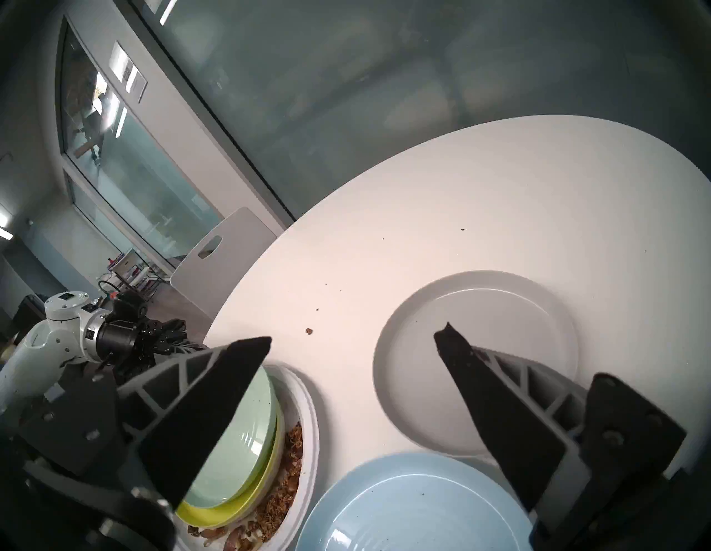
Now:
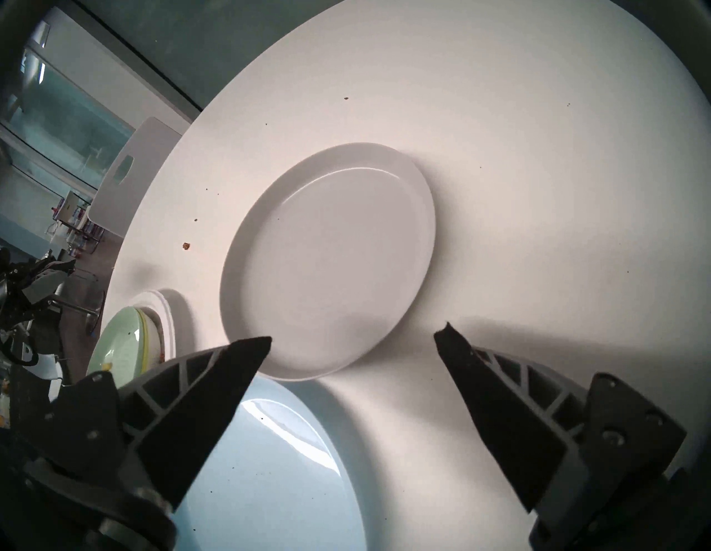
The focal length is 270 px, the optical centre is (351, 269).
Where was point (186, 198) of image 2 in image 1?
[301, 289]
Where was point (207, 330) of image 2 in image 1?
[345, 413]
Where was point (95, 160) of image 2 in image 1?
[163, 227]
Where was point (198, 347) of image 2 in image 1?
[334, 427]
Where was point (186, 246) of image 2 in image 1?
[309, 331]
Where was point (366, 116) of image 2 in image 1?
[485, 247]
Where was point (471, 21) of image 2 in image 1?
[560, 173]
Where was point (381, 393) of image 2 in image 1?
hidden
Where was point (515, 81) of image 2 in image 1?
[605, 231]
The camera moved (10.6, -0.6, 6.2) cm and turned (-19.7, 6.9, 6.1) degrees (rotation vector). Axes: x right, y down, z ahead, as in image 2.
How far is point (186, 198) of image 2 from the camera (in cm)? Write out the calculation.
Match in image 1: (301, 289)
Lens distortion: too large to triangulate
Estimated depth ≈ 40.6 cm
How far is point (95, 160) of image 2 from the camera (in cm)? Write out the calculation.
Match in image 1: (163, 227)
Lens distortion: too large to triangulate
Estimated depth ≈ 231.1 cm
